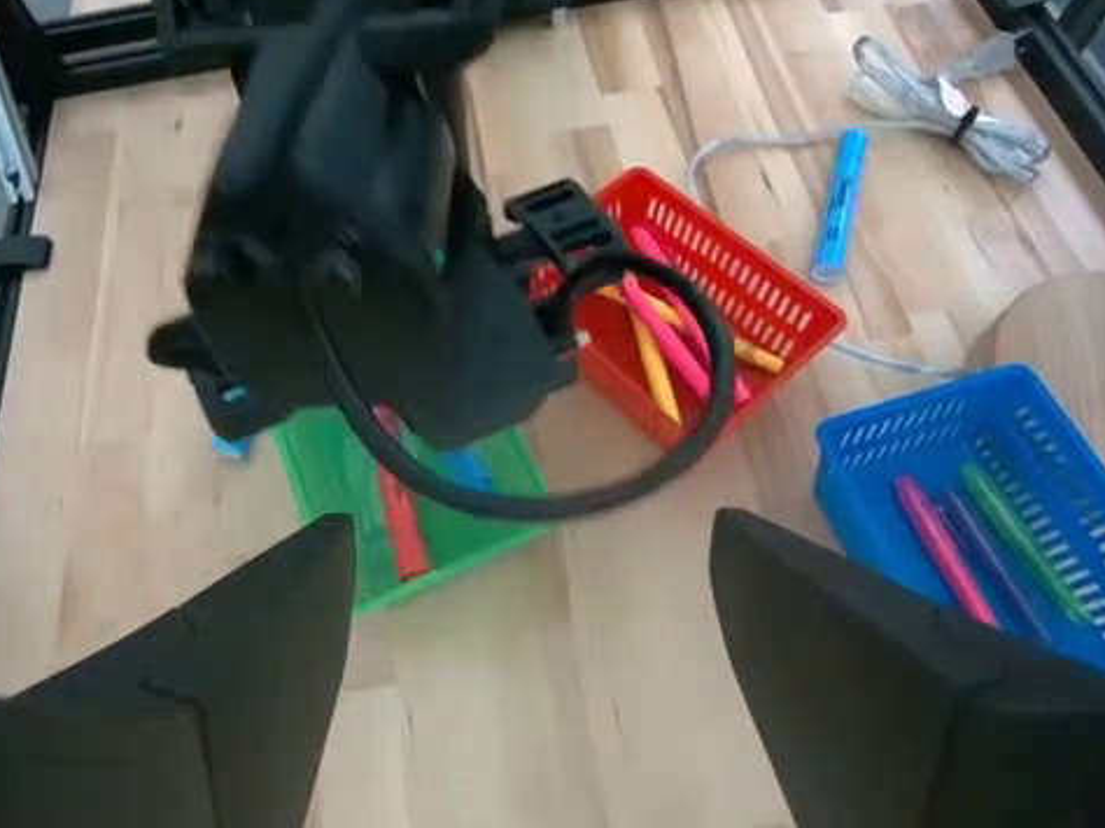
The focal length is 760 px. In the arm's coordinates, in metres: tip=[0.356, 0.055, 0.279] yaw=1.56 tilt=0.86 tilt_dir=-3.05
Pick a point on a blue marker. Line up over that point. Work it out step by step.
Blue marker: at (828, 269)
Going straight down, the gripper lands at: (556, 738)
Offset right in the image ≈ 0.178 m
Offset up in the image ≈ 0.259 m
Image right, in the arm's axes = (cos(yaw), sin(yaw)) = (cos(1.56), sin(1.56)) = (0.011, 1.000)
Image up, in the arm's axes = (-sin(yaw), cos(yaw)) = (-1.000, 0.011)
Move = offset right × image right + offset up × image up = 0.178 × (0.011, 1.000) + 0.259 × (-1.000, 0.011) = (-0.257, 0.181) m
New position = tip + move = (0.356, 0.055) + (-0.257, 0.181) = (0.099, 0.236) m
Distance to move = √((-0.257)² + 0.181²) = 0.314 m
Lined up before the move (within 0.02 m)? 0.314 ≥ 0.02, so no
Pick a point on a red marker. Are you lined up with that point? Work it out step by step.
Red marker: at (935, 539)
Going straight down, the gripper lands at: (556, 738)
Offset right in the image ≈ 0.196 m
Offset up in the image ≈ 0.089 m
Image right, in the arm's axes = (cos(yaw), sin(yaw)) = (cos(1.56), sin(1.56)) = (0.011, 1.000)
Image up, in the arm's axes = (-sin(yaw), cos(yaw)) = (-1.000, 0.011)
Move = offset right × image right + offset up × image up = 0.196 × (0.011, 1.000) + 0.089 × (-1.000, 0.011) = (-0.087, 0.197) m
New position = tip + move = (0.356, 0.055) + (-0.087, 0.197) = (0.269, 0.252) m
Distance to move = √((-0.087)² + 0.197²) = 0.215 m
Lined up (within 0.02 m)? 0.215 ≥ 0.02, so no
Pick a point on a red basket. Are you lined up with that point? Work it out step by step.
Red basket: at (782, 316)
Going straight down, the gripper lands at: (556, 738)
Offset right in the image ≈ 0.136 m
Offset up in the image ≈ 0.211 m
Image right, in the arm's axes = (cos(yaw), sin(yaw)) = (cos(1.56), sin(1.56)) = (0.011, 1.000)
Image up, in the arm's axes = (-sin(yaw), cos(yaw)) = (-1.000, 0.011)
Move = offset right × image right + offset up × image up = 0.136 × (0.011, 1.000) + 0.211 × (-1.000, 0.011) = (-0.210, 0.138) m
New position = tip + move = (0.356, 0.055) + (-0.210, 0.138) = (0.146, 0.193) m
Distance to move = √((-0.210)² + 0.138²) = 0.251 m
Lined up (within 0.02 m)? 0.251 ≥ 0.02, so no
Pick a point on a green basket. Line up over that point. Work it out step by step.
Green basket: at (329, 465)
Going straight down, the gripper lands at: (556, 738)
Offset right in the image ≈ -0.123 m
Offset up in the image ≈ 0.145 m
Image right, in the arm's axes = (cos(yaw), sin(yaw)) = (cos(1.56), sin(1.56)) = (0.011, 1.000)
Image up, in the arm's axes = (-sin(yaw), cos(yaw)) = (-1.000, 0.011)
Move = offset right × image right + offset up × image up = -0.123 × (0.011, 1.000) + 0.145 × (-1.000, 0.011) = (-0.146, -0.121) m
New position = tip + move = (0.356, 0.055) + (-0.146, -0.121) = (0.210, -0.066) m
Distance to move = √((-0.146)² + (-0.121)²) = 0.190 m
Lined up before the move (within 0.02 m)? 0.190 ≥ 0.02, so no
